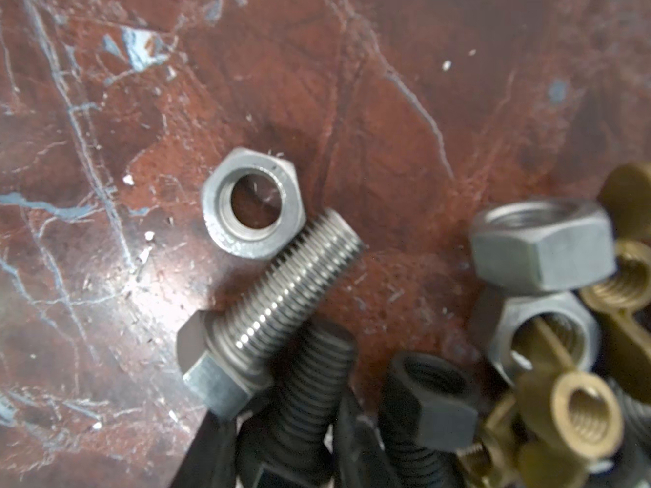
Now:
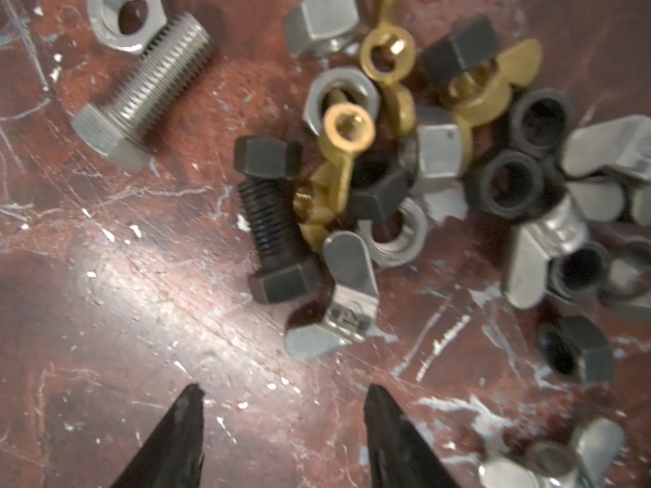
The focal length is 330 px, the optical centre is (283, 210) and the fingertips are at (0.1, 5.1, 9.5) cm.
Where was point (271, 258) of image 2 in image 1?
out of view
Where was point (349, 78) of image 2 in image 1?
[567, 313]
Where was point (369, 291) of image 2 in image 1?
out of view
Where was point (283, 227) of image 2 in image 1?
out of view
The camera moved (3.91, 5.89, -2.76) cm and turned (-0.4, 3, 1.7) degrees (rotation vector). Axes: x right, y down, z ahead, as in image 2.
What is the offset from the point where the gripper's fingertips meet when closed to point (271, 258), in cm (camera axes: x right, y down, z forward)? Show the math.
Match in image 1: out of view, so can't triangulate
Depth by eye ≈ 11.1 cm
Right of the camera = (x - centre x) * depth / focal length = (271 - 283) * 11.1 / 330 = -0.4 cm
Down from the camera = (y - centre y) * depth / focal length = (258 - 210) * 11.1 / 330 = 1.6 cm
From the fingertips = (right, down, depth) - fingertips = (-0.4, 1.6, 11.1) - (0.1, 5.1, 9.5) = (-0.5, -3.5, 1.6) cm
Between the fingers? no
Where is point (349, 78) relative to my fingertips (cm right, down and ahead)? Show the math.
Match in image 1: (567, 313)
Lens distortion: small
Corrected for the turn = (567, 313) rotated by (0.4, -3, -1.7) degrees = (540, 298)
Parallax in y = 298 - 78 = 220 px
Pixels from centre = 298 - 210 = 88 px
Depth = (focal length * move down - pixels from centre * move ahead) / parallax = (330 * 5.89 - 88 * (-2.76)) / 220 = (1943.7 - (-242.88)) / 220 = 2186.58 / 220 = 9.9 cm
Right of the camera ≈ 2.0 cm
Down from the camera ≈ -3.7 cm
From the fingertips = (right, down, depth) - fingertips = (2.0, -3.7, 9.9) - (0.1, 5.1, 9.5) = (1.9, -8.8, 0.4) cm
Between the fingers? no
